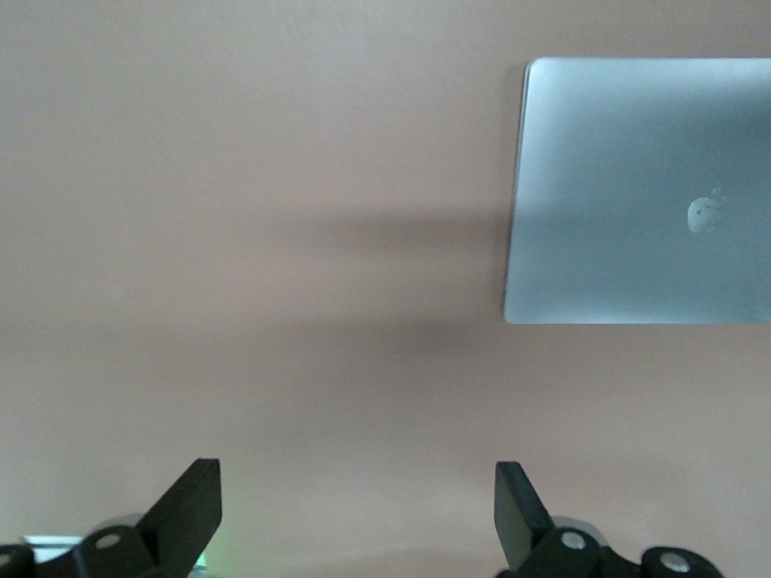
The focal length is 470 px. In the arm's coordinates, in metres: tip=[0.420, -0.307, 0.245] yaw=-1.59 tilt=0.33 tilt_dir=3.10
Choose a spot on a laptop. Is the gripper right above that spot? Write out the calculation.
Laptop: at (641, 222)
Going straight down, the gripper lands at: (377, 247)
Error right in the image ≈ 0.216 m
Error up in the image ≈ 0.018 m
Image right, in the arm's axes = (cos(yaw), sin(yaw)) = (cos(-1.59), sin(-1.59)) = (-0.019, -1.000)
Image up, in the arm's axes = (-sin(yaw), cos(yaw)) = (1.000, -0.019)
Move = error right * image right + error up * image up = 0.216 * (-0.019, -1.000) + 0.018 * (1.000, -0.019) = (0.014, -0.216) m
New position = tip + move = (0.420, -0.307) + (0.014, -0.216) = (0.434, -0.523) m
Distance to move = sqrt(0.014^2 + (-0.216)^2) = 0.216 m
Lined up (within 0.02 m)? 0.216 >= 0.02, so no
